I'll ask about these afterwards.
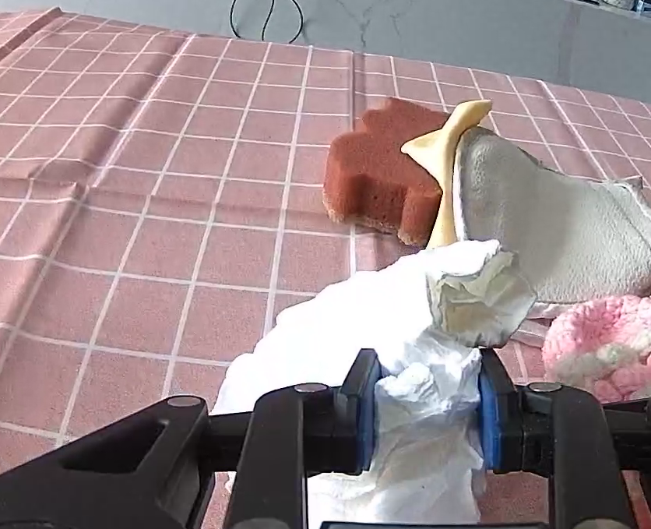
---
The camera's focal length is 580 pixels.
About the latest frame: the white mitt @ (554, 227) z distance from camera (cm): 31
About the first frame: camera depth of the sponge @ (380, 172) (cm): 30
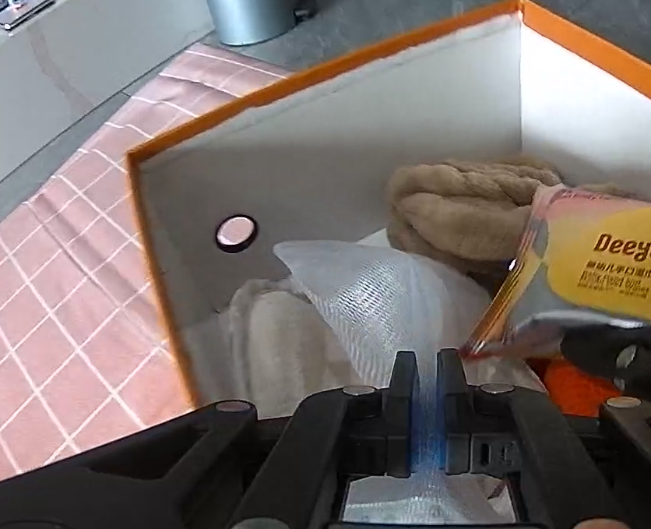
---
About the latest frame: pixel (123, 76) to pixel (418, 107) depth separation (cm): 115
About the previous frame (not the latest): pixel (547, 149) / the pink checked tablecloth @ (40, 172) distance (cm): 36
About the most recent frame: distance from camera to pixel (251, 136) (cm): 25
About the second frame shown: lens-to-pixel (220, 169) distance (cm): 25
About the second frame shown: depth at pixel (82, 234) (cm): 39
